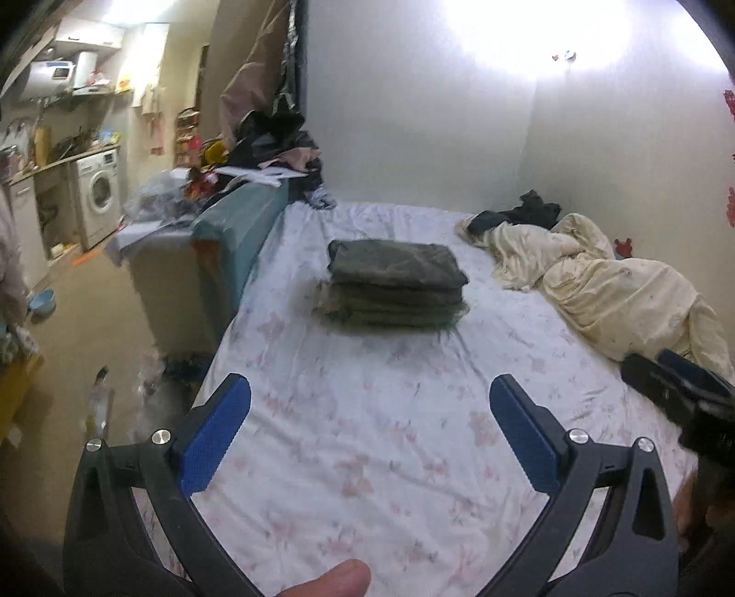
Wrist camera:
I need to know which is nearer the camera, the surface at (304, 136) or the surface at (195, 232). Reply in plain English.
That's the surface at (195, 232).
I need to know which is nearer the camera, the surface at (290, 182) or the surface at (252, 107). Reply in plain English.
That's the surface at (252, 107).
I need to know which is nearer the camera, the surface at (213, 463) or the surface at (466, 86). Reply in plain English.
That's the surface at (213, 463).
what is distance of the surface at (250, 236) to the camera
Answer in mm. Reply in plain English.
It's about 594 mm away.
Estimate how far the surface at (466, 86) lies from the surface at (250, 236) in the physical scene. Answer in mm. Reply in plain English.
Best guess: 1595 mm.
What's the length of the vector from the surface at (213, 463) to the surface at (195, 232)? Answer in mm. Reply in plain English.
My estimate is 439 mm.
